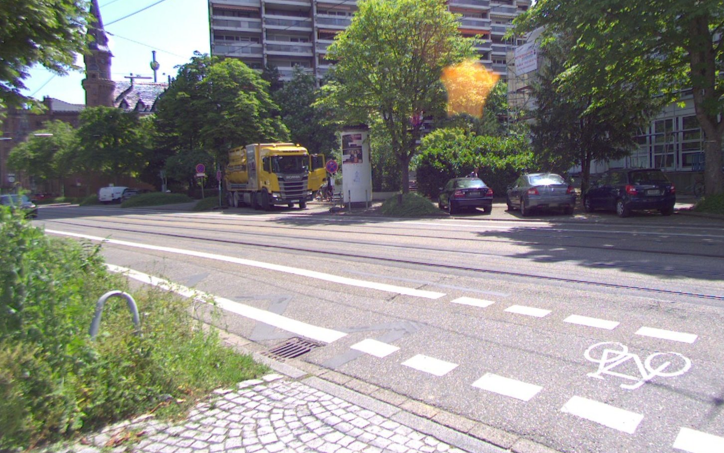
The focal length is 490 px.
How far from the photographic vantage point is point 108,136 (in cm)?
5614

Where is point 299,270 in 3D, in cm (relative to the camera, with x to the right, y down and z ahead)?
(-103, 70, 845)

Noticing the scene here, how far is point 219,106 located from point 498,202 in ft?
72.0

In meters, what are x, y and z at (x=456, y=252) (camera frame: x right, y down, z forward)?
(1.76, 0.46, 9.10)

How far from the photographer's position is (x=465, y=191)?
18.7 metres

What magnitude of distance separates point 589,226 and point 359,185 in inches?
576

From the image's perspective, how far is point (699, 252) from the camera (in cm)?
770

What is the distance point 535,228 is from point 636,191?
4.72 meters

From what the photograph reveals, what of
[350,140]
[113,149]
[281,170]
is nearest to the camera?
[350,140]

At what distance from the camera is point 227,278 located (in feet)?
26.9

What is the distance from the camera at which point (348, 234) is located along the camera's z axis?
12.9m

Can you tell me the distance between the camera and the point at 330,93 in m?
24.8

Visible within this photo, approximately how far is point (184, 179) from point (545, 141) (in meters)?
50.0

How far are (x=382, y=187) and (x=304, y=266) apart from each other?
919 inches

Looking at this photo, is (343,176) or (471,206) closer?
(471,206)

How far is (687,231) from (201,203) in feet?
96.1

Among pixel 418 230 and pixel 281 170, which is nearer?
pixel 418 230

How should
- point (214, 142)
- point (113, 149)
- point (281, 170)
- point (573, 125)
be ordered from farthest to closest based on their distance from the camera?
point (113, 149), point (214, 142), point (281, 170), point (573, 125)

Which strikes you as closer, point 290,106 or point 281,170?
point 281,170

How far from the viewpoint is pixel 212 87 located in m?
34.7

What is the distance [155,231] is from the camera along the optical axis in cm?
1645

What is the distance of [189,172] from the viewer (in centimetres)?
5351

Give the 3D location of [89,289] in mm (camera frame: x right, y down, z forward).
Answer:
(-3279, 715, 6244)
